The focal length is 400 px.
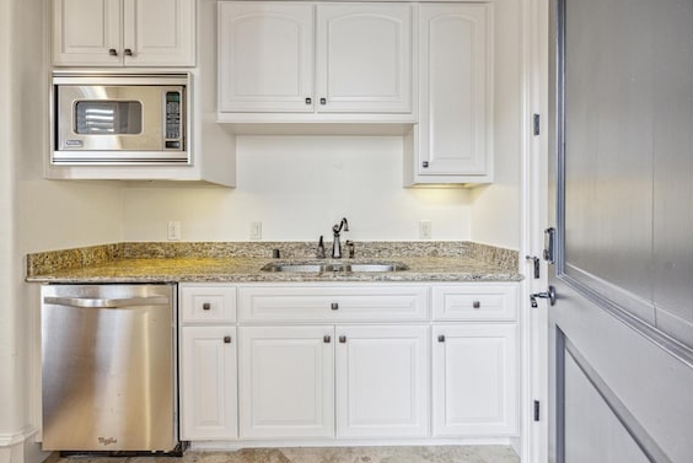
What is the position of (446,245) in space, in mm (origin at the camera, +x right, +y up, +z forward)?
(659, -89, 2666)

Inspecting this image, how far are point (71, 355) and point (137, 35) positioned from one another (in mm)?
1562

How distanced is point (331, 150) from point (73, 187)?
148 centimetres

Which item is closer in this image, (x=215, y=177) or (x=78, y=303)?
(x=78, y=303)

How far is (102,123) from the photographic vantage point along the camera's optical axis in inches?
77.0

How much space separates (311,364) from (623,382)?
4.79ft

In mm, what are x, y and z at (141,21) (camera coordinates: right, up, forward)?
(-1001, 1028, 1953)

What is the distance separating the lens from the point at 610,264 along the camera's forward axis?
78cm

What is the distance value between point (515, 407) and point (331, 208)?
153cm

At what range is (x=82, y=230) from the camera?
2234mm

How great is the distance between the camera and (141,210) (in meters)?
2.62

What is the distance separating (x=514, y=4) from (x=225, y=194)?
1.96 metres

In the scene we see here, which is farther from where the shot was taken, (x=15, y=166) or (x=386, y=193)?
(x=386, y=193)

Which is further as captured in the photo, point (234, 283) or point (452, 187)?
point (452, 187)

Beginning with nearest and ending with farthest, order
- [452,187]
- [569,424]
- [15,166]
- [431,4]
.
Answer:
[569,424], [15,166], [431,4], [452,187]

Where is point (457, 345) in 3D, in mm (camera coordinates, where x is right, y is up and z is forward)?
(542, -558, 1983)

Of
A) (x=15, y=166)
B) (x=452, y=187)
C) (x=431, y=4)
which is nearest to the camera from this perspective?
(x=15, y=166)

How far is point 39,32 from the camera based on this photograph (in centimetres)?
191

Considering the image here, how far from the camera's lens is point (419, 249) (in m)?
2.67

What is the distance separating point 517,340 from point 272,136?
1866 mm

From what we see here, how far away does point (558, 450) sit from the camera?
1.07 m

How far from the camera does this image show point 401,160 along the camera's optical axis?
2.65 m

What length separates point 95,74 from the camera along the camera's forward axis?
6.40ft
